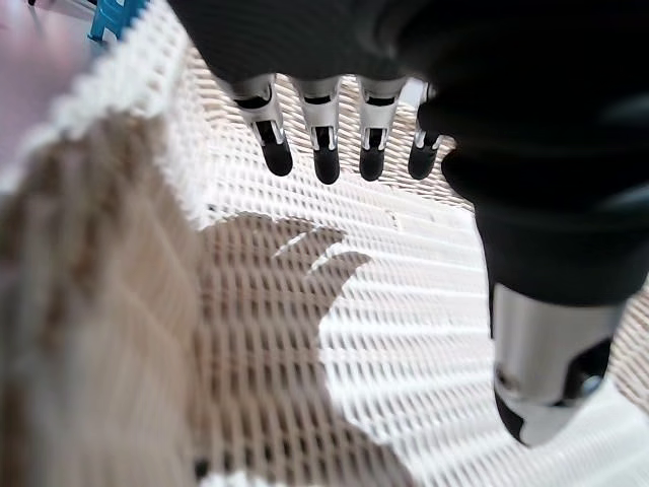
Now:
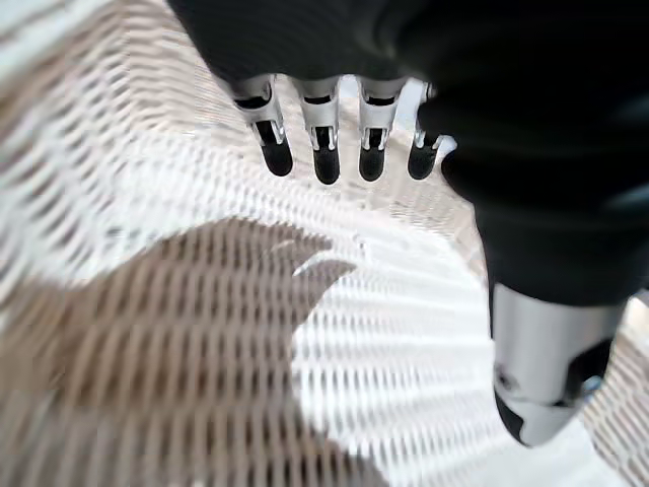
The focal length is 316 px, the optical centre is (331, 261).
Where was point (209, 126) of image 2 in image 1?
hidden
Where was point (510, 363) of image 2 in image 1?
on the gripper
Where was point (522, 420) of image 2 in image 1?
on the gripper
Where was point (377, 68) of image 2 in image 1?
on the gripper
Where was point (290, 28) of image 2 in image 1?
on the gripper
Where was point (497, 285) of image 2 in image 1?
on the gripper
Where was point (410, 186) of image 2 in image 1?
hidden
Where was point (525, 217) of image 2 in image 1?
on the gripper
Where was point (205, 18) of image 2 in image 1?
on the gripper
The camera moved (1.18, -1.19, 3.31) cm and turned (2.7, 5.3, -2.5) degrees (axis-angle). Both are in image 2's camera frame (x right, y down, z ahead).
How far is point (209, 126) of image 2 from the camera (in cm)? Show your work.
Same point in image 1: hidden, so can't triangulate
Estimated depth ~ 19.6 cm
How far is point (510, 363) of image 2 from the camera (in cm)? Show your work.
Same point in image 1: it moves with the camera, so can't triangulate
Estimated depth ~ 6.7 cm
